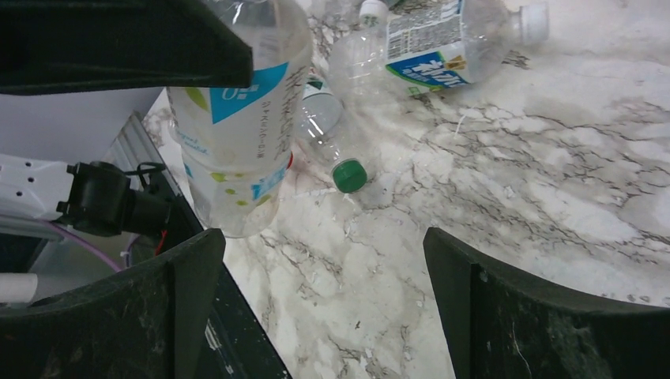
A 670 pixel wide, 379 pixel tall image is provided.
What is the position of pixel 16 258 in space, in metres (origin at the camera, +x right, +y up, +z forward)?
(-0.709, -0.147, 0.747)

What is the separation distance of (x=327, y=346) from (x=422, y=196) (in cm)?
17.5

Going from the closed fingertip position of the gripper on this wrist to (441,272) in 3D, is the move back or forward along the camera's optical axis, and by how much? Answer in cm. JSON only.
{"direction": "back", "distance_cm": 2.3}

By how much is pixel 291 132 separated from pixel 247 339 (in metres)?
0.31

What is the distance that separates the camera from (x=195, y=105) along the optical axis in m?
0.14

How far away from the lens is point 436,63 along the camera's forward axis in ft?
0.98

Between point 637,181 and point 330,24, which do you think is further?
point 330,24

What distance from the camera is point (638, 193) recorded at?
0.24 metres

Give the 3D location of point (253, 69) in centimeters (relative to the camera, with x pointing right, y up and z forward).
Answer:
(-2.9, 4.2, 11.6)

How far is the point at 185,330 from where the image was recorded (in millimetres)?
111

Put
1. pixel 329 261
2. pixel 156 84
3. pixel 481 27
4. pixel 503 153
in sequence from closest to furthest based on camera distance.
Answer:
pixel 156 84 < pixel 481 27 < pixel 503 153 < pixel 329 261

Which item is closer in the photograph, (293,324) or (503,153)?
(503,153)

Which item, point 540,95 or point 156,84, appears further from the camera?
point 540,95

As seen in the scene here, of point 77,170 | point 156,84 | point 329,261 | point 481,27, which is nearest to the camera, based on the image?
point 156,84

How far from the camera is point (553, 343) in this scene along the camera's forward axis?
61 mm

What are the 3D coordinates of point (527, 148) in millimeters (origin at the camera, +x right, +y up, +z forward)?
(162, 37, 290)

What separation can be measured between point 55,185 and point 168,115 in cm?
26.9

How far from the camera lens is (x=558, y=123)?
282 millimetres

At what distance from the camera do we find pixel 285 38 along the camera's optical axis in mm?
122

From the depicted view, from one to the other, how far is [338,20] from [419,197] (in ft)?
0.90

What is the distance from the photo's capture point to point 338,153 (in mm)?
394

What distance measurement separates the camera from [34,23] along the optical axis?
0.313ft

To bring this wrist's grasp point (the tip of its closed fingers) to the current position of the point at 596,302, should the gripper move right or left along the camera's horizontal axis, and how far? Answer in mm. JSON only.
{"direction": "right", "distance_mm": 60}

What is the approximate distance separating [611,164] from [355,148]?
0.747ft

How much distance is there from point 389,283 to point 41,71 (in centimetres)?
28.8

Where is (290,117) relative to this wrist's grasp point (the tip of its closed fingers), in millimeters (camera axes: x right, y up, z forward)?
(-15, 53, 8)

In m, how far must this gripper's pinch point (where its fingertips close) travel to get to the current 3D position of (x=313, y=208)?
0.24
